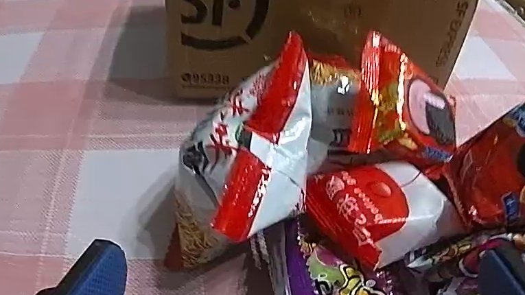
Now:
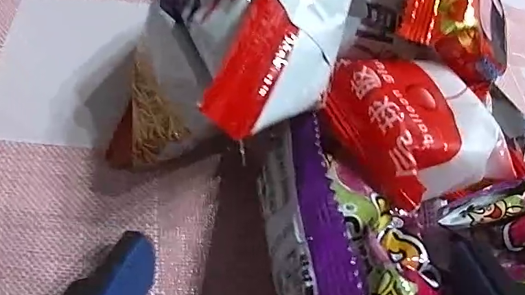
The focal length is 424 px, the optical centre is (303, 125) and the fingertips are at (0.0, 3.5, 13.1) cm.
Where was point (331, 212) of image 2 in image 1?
[307, 280]
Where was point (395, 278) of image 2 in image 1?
out of view
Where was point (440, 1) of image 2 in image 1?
[377, 116]
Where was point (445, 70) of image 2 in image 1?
[401, 164]
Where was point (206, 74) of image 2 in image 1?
[217, 205]
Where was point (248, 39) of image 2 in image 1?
[236, 182]
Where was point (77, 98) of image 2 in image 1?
[138, 225]
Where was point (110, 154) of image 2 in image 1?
[167, 261]
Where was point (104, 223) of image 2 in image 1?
out of view
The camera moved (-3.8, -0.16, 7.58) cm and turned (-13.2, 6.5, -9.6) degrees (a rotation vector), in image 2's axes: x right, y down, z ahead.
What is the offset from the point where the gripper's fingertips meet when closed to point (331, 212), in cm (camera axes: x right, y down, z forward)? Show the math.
Match in image 1: (307, 280)
Lens distortion: small
Corrected for the turn = (307, 280) rotated by (13.2, -6.5, 9.6) degrees = (243, 172)
Shift in x = 243 - 331 = -88 px
Pixels from centre = 243 - 303 = -60 px
Depth = (focal length * move right - pixels from centre * move ahead) / shift = (424 * (-3.8) - (-60) * 7.58) / (-88) = (-1611.2 - (-454.8)) / (-88) = -1156.4 / (-88) = 13.1 cm
Right of the camera = (x - centre x) * depth / focal length = (331 - 303) * 13.1 / 424 = 0.9 cm
Down from the camera = (y - centre y) * depth / focal length = (212 - 125) * 13.1 / 424 = 2.7 cm
Offset = (right, down, depth) - fingertips = (0.9, 2.7, 13.1) - (0.0, 3.5, 13.1) = (0.9, -0.8, 0.0) cm
If I closed now, would that point be between the fingertips? yes
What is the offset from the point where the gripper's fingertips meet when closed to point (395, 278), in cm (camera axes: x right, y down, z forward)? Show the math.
Match in image 1: out of view, so can't triangulate
Depth ≈ 12.1 cm
Right of the camera ≈ 2.8 cm
Down from the camera ≈ 4.6 cm
Offset = (right, down, depth) - fingertips = (2.8, 4.6, 12.1) - (0.0, 3.5, 13.1) = (2.8, 1.1, -1.0) cm
If I closed now, would that point be between the fingertips? maybe
